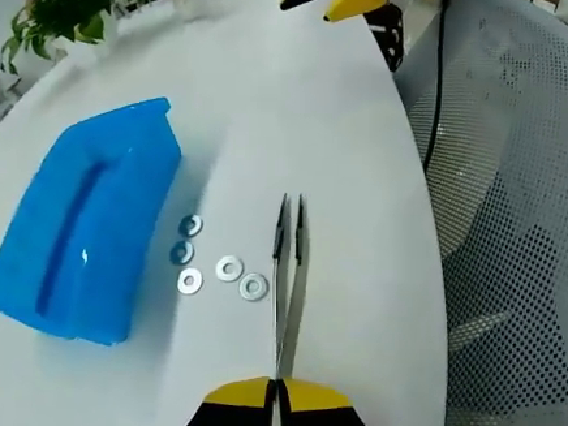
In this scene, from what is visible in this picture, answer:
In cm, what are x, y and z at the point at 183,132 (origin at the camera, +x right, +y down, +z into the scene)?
(-9.2, -7.6, 23.3)

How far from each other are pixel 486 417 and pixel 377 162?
0.599 feet

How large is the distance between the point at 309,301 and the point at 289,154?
0.360 ft

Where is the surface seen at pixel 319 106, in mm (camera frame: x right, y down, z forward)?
(32, -98, 235)

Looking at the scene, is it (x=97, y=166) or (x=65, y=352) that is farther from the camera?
(x=97, y=166)

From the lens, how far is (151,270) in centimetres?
15.7

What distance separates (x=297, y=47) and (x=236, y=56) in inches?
3.23

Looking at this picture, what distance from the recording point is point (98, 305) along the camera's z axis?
109 mm

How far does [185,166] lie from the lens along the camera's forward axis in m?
0.206

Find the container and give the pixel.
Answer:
(89,236)

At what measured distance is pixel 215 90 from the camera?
27.1 centimetres

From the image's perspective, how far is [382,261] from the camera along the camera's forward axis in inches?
5.82

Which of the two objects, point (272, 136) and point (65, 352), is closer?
point (65, 352)

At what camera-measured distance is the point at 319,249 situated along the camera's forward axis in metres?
0.156

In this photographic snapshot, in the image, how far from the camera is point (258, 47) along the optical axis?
33.5cm

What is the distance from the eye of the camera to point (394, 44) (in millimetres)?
894

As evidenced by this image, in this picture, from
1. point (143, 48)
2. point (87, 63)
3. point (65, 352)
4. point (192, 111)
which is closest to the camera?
point (65, 352)

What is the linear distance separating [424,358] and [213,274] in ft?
0.417
